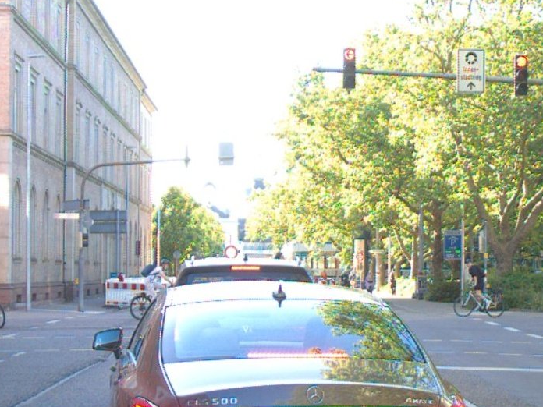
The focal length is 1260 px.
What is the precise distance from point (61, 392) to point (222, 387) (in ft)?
35.9

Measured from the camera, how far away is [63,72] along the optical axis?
184 feet

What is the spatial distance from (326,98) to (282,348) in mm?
67182

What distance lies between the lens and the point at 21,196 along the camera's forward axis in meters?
46.9

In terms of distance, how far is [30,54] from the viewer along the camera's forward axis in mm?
48662

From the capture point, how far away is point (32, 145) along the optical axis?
44.9 m

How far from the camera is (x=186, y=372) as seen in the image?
5.62m

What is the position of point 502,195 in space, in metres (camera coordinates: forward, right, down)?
(53.17, 9.75, -0.33)

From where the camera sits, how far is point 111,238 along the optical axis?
73128mm

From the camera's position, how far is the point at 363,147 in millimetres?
67072

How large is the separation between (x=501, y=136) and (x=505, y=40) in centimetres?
873

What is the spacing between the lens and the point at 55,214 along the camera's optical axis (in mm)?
53920

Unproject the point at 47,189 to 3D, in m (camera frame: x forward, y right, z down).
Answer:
(52.08, -9.20, -0.56)

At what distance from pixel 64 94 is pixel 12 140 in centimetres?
1200

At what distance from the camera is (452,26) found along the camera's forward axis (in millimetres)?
49101

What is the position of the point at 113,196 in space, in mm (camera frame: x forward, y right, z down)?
(71594, -8937, -344)

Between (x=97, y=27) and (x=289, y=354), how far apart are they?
60095 mm
